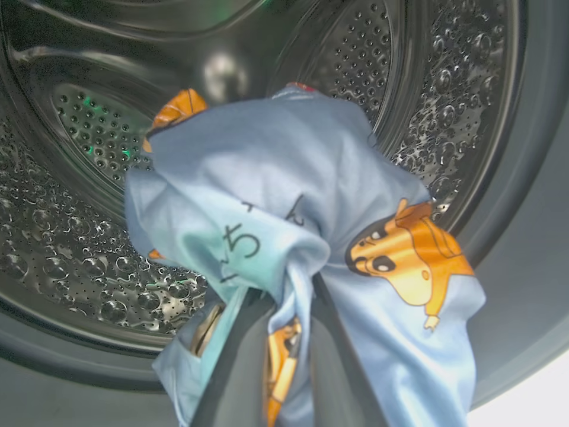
**What's the as-the-crow-flies distance from the spot at pixel column 271, row 71 to the spot at pixel column 199, row 61? Give it in inches.**
Roughly 3.4 inches.

**Which is farther out, the spot at pixel column 437, row 123 or the spot at pixel column 151, row 98?**
I'd go with the spot at pixel column 151, row 98.

**What's the distance between the spot at pixel column 230, row 54 and the spot at pixel column 151, row 98? Give it in inches.**
approx 4.4 inches

**how far is it the spot at pixel column 437, row 123 to the spot at pixel column 190, row 73
Give it in inches.**
Roughly 11.4 inches in a straight line.

**How far is the spot at pixel column 230, row 54 from me, looking through this camera? Give it in inches.**
13.8 inches from the camera.

**camera to the spot at pixel column 199, row 61 distance pls
Give it in inches.**
It's roughly 13.9 inches from the lens.

